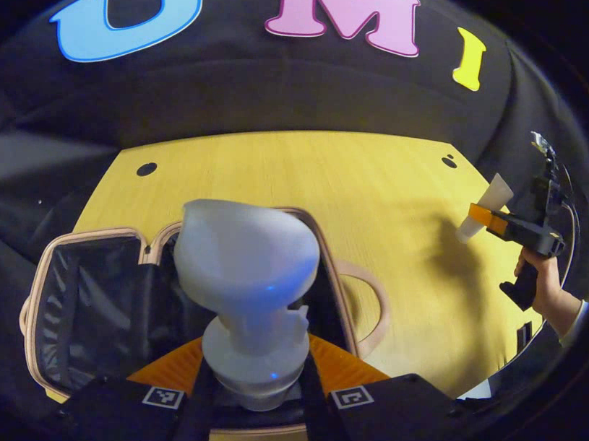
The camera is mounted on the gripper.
the open suitcase located at (85,306) vs pixel (225,265) closest	pixel (225,265)
the wooden table located at (316,176) range from camera (millimeters)	493
the white pump bottle located at (246,284) depth value (millimeters)	59
